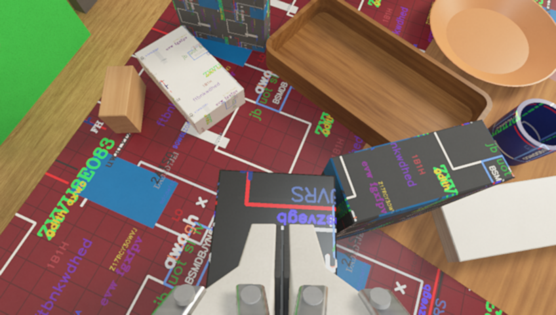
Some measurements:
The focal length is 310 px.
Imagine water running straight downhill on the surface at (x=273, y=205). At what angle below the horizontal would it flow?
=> 0°.
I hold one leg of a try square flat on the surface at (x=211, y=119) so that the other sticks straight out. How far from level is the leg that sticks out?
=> 0°.
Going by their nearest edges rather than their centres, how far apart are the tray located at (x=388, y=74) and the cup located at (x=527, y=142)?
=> 0.5 inches.
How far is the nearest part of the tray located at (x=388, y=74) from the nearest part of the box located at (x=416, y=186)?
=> 0.7 inches.
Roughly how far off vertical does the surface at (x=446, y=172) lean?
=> 90°.
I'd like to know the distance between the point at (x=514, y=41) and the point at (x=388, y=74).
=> 6.3 inches.
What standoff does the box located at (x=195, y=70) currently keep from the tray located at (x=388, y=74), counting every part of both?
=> 1.7 inches.
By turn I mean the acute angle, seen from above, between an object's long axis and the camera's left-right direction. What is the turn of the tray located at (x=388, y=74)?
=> 41°.
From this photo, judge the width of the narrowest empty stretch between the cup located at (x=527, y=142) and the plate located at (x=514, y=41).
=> 1.3 inches.
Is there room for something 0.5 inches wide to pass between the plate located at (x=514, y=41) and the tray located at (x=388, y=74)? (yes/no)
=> Yes.
